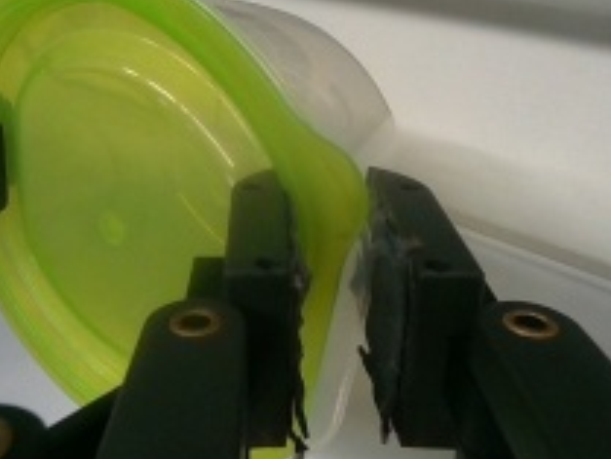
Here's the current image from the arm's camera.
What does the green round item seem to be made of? Translucent plastic
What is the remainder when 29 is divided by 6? It is 5
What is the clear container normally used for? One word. Storage
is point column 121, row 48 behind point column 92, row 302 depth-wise no
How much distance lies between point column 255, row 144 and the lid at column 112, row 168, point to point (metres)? around 0.042 metres
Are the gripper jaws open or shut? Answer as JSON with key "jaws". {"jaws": "open"}
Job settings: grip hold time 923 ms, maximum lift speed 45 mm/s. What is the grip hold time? The grip hold time is 923 ms.
